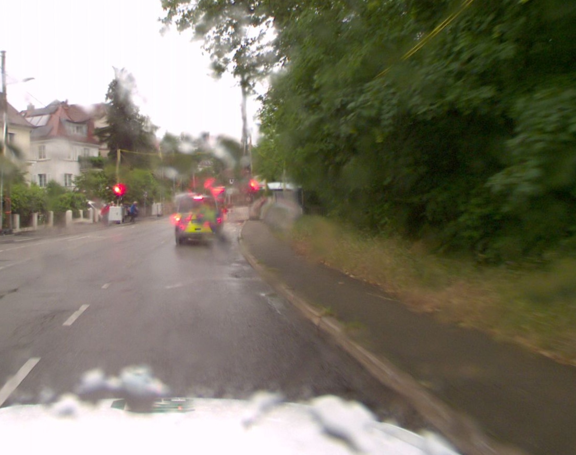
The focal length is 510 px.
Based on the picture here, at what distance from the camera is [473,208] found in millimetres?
8707

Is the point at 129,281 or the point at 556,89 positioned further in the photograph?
the point at 129,281

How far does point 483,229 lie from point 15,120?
3798 cm

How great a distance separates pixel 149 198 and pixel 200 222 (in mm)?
42696

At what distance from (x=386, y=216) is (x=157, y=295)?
6608 millimetres

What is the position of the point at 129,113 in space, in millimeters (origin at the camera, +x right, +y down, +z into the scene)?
(-19699, -13920, 59480)

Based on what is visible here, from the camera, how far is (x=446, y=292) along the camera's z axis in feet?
24.0

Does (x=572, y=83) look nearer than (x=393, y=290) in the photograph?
Yes

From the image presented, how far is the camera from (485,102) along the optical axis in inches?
298

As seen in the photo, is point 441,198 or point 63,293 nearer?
point 63,293

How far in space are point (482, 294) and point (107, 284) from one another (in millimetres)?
6526

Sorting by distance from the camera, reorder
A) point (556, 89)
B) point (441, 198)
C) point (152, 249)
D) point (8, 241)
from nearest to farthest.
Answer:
point (556, 89) → point (441, 198) → point (152, 249) → point (8, 241)

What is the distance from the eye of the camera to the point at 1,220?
2185 centimetres

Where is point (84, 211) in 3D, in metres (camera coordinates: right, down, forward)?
(-15.77, -1.18, 36.68)

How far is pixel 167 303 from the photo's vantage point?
7842 millimetres

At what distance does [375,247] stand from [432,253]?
6.75ft

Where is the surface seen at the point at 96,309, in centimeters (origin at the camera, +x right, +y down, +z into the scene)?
(-286, 123, 714)

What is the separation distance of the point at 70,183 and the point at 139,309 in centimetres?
4977

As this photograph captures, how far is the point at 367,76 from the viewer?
962cm

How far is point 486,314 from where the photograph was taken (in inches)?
253

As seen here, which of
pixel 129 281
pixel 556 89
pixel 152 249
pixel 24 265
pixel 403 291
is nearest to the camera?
pixel 556 89

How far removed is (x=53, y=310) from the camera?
7081 mm

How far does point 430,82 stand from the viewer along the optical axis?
788 centimetres
